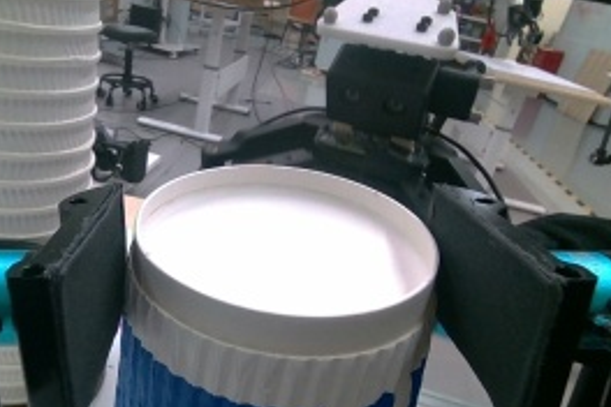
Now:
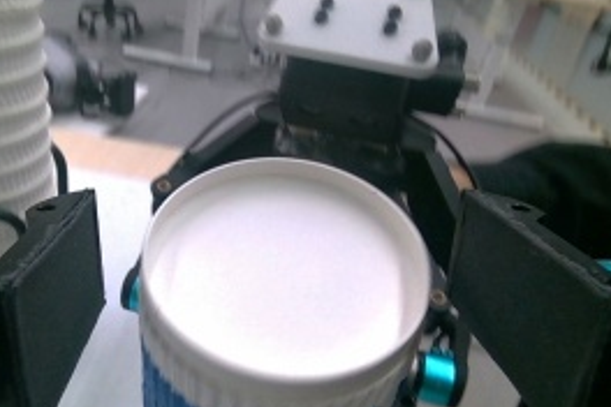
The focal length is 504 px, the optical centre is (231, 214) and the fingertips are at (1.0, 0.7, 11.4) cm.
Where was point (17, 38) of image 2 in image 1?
[77, 87]
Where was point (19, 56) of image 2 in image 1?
[76, 104]
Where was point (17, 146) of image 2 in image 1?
[62, 187]
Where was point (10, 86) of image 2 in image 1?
[65, 131]
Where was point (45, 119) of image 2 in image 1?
[89, 163]
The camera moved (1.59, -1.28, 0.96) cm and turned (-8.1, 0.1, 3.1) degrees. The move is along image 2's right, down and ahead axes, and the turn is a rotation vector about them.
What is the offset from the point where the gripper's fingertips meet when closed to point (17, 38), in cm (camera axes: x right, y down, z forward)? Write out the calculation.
In image 1: (77, 87)
Lens distortion: small
Corrected for the turn = (77, 87) rotated by (8.1, -0.1, -3.1) degrees = (60, 17)
Shift in x = 60 − 17 = 43 px
Pixels from centre = 60 − 231 = -171 px
Depth = (focal length × move right − pixels from centre × move ahead) ÷ shift = (504 × 1.59 − (-171) × 0.96) ÷ 43 = (801.36 − (-164.16)) ÷ 43 = 965.52 ÷ 43 = 22.5 cm
Right of the camera = (x − centre x) × depth ÷ focal length = (17 − 231) × 22.5 ÷ 504 = -9.6 cm
Down from the camera = (y − centre y) × depth ÷ focal length = (38 − 214) × 22.5 ÷ 504 = -7.9 cm
From the fingertips = (right, down, depth) − fingertips = (-9.6, -7.9, 22.5) − (1.0, 0.7, 11.4) = (-10.6, -8.6, 11.1) cm
Between the fingers? no
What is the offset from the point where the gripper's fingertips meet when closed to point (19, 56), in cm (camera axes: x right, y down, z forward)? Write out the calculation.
In image 1: (76, 104)
Lens distortion: small
Corrected for the turn = (76, 104) rotated by (8.1, -0.1, -3.1) degrees = (61, 36)
Shift in x = 61 − 19 = 42 px
Pixels from centre = 61 − 231 = -170 px
Depth = (focal length × move right − pixels from centre × move ahead) ÷ shift = (504 × 1.59 − (-170) × 0.96) ÷ 42 = (801.36 − (-163.2)) ÷ 42 = 964.56 ÷ 42 = 23.0 cm
Right of the camera ≈ -9.8 cm
Down from the camera ≈ -7.3 cm
From the fingertips = (right, down, depth) − fingertips = (-9.8, -7.3, 23.0) − (1.0, 0.7, 11.4) = (-10.8, -8.0, 11.6) cm
Between the fingers? no
